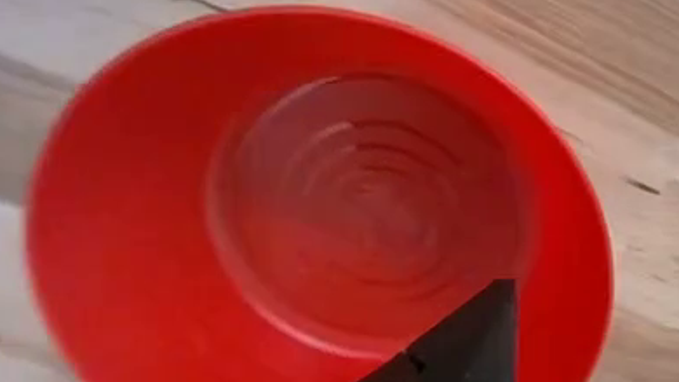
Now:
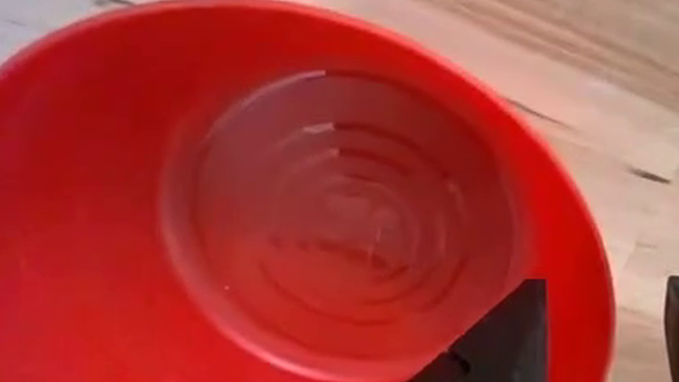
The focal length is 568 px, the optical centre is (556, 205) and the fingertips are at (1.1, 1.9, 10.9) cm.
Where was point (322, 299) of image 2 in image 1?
[341, 279]
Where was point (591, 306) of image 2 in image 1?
[591, 300]
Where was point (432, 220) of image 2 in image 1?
[448, 212]
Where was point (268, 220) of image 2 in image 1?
[301, 206]
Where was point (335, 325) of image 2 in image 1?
[351, 303]
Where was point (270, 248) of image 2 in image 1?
[300, 232]
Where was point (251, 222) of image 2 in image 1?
[286, 207]
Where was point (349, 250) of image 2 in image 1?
[370, 235]
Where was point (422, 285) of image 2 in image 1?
[433, 271]
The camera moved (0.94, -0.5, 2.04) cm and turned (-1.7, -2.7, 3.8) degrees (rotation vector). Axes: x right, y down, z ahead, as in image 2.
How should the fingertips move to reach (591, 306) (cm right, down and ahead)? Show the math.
Same point in image 1: (591, 300)
Lens distortion: small
With the camera's turn undone = (591, 300) rotated by (1.7, 2.7, -3.8) degrees = (623, 280)
Disparity in x = 623 − 591 = 32 px
Pixels from centre = 623 − 556 = 67 px
Depth = (focal length × move right − pixels from centre × move ahead) ÷ disparity = (568 × 0.94 − 67 × 2.04) ÷ 32 = (533.92 − 136.68) ÷ 32 = 397.24 ÷ 32 = 12.4 cm
Right of the camera = (x − centre x) × depth ÷ focal length = (591 − 556) × 12.4 ÷ 568 = 0.8 cm
Down from the camera = (y − centre y) × depth ÷ focal length = (306 − 205) × 12.4 ÷ 568 = 2.2 cm
Offset = (right, down, depth) − fingertips = (0.8, 2.2, 12.4) − (1.1, 1.9, 10.9) = (-0.3, 0.3, 1.5) cm
Would closing now pinch that exact spot? maybe
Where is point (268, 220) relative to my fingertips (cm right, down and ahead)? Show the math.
Same point in image 1: (301, 206)
Lens distortion: small
With the camera's turn undone = (301, 206) rotated by (1.7, 2.7, -3.8) degrees = (333, 205)
Disparity in x = 333 − 268 = 65 px
Pixels from centre = 333 − 556 = -223 px
Depth = (focal length × move right − pixels from centre × move ahead) ÷ disparity = (568 × 0.94 − (-223) × 2.04) ÷ 65 = (533.92 − (-454.92)) ÷ 65 = 988.84 ÷ 65 = 15.2 cm
Right of the camera = (x − centre x) × depth ÷ focal length = (268 − 556) × 15.2 ÷ 568 = -7.7 cm
Down from the camera = (y − centre y) × depth ÷ focal length = (220 − 205) × 15.2 ÷ 568 = 0.4 cm
Offset = (right, down, depth) − fingertips = (-7.7, 0.4, 15.2) − (1.1, 1.9, 10.9) = (-8.8, -1.5, 4.3) cm
Would closing now pinch that exact spot? no
